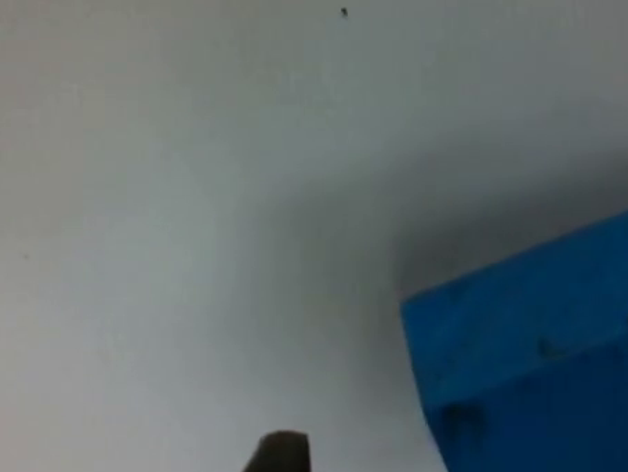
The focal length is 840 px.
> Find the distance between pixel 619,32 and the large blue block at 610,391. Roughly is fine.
Measured point to point, pixel 619,32 and the large blue block at 610,391 are 7 cm apart.
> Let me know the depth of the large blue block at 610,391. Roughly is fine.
The large blue block at 610,391 is at a depth of 10 cm.
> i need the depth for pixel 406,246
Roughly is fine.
The depth of pixel 406,246 is 15 cm.
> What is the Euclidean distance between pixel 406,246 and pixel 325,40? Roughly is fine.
Measured point to point, pixel 406,246 and pixel 325,40 are 4 cm apart.
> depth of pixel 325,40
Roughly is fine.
The photo places pixel 325,40 at a depth of 14 cm.
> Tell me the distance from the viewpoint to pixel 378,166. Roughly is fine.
Looking through the camera, pixel 378,166 is about 15 cm away.
